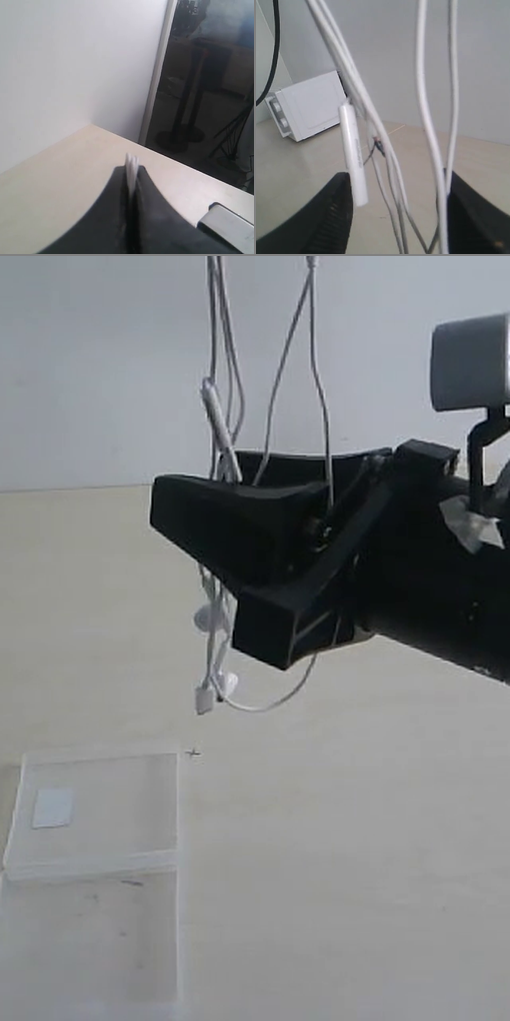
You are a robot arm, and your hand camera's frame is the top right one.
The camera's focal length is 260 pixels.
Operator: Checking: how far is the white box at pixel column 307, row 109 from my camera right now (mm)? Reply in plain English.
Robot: The range from the camera to the white box at pixel column 307, row 109 is 1207 millimeters.
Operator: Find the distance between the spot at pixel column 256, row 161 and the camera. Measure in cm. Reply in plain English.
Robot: The z-distance from the camera to the spot at pixel column 256, row 161 is 112.0 centimeters.
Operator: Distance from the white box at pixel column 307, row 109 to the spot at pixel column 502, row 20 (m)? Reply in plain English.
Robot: From the spot at pixel column 502, row 20 to the white box at pixel column 307, row 109 it is 0.913 meters.
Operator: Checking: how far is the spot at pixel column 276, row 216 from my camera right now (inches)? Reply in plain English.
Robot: The distance from the camera to the spot at pixel column 276, row 216 is 3.9 inches.
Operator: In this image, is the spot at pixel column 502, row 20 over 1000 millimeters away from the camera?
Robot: nope
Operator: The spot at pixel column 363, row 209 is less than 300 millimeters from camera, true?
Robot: nope
